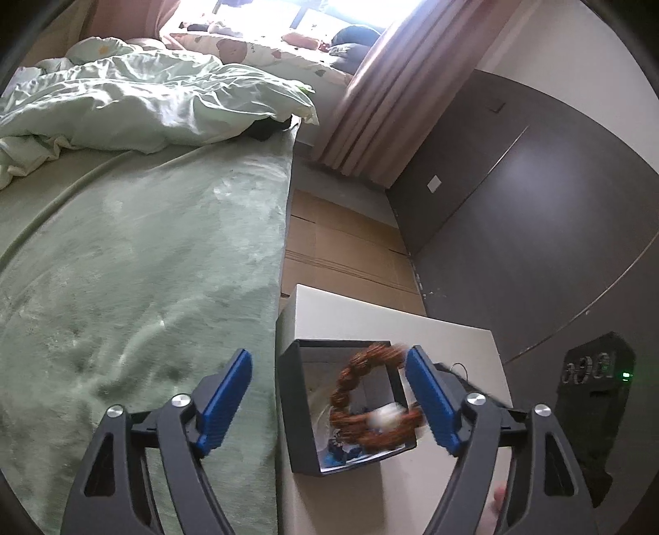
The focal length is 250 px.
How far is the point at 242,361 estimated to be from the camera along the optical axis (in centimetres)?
10.2

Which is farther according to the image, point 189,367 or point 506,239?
point 506,239

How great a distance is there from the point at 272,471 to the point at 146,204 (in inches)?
14.41

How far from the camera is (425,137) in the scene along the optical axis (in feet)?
4.474

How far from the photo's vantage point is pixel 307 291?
324mm

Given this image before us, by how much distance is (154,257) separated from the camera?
0.805ft

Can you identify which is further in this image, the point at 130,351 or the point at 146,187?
the point at 146,187

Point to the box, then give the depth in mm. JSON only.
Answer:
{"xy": [299, 416], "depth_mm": 178}

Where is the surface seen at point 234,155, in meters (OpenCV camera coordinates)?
(-0.195, -0.257, 0.445)

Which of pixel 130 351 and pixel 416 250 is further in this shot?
pixel 416 250

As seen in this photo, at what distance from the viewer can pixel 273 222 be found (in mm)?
390

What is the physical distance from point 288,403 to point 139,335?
15.8 centimetres

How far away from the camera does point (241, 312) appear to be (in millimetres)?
266

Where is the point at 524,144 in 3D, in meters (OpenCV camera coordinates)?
(0.840, -0.595, 0.726)

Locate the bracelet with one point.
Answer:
[373,401]

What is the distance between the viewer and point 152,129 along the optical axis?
312 mm

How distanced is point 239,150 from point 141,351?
1.470ft

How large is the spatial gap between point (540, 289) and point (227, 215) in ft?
3.009

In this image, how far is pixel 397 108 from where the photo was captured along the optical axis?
1.189m
